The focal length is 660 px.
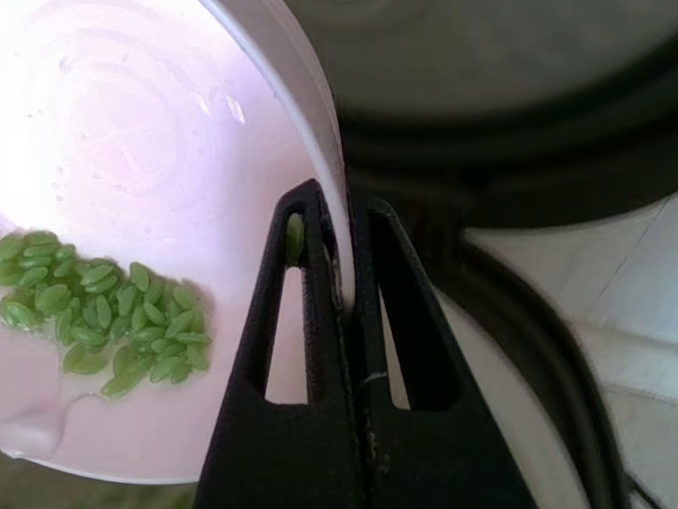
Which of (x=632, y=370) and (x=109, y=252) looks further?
(x=632, y=370)

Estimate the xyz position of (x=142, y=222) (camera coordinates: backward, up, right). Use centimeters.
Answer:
(-20.0, 1.0, -6.1)

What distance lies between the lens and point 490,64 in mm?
232

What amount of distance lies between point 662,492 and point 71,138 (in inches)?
15.71

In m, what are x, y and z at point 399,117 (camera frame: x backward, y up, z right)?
(-0.250, 0.052, 0.022)

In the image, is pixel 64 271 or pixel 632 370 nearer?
pixel 64 271

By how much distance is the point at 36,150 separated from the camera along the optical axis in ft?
0.628

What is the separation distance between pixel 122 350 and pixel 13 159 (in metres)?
0.068

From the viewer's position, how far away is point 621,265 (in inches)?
17.12

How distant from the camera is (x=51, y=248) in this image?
204mm

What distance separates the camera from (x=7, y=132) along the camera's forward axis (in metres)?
0.188

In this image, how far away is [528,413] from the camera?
0.232 m

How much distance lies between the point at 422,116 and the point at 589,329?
0.284 metres

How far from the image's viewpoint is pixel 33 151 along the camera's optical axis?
0.191 metres

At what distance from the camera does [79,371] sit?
20.1cm

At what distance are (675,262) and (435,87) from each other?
26.1cm

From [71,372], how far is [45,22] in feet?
0.344

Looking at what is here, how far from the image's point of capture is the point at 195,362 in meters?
0.199

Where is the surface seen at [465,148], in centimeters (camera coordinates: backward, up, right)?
(-24.9, 3.9, 4.6)
